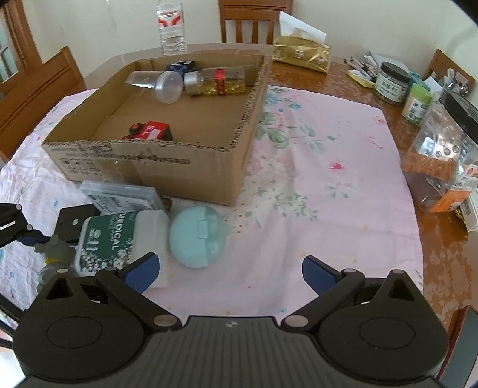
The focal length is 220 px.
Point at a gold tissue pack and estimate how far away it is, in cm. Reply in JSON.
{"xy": [302, 52], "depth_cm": 39.2}
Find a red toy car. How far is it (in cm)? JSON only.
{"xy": [152, 131], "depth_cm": 23.7}
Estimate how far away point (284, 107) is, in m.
0.324
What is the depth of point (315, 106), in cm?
32.5
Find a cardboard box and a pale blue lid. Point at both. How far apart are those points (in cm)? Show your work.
Cardboard box: at (149, 166), depth ≈ 19.4 cm
Pale blue lid: at (198, 238), depth ≈ 18.5 cm
Gap in the image plane ≈ 8.0 cm
Depth gap = 19.4 - 18.5 = 0.9 cm
Straight-line distance = √(gap in the image plane² + depth gap²) = √(8.0² + 0.9²) = 8.1 cm
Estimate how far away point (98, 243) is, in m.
0.165
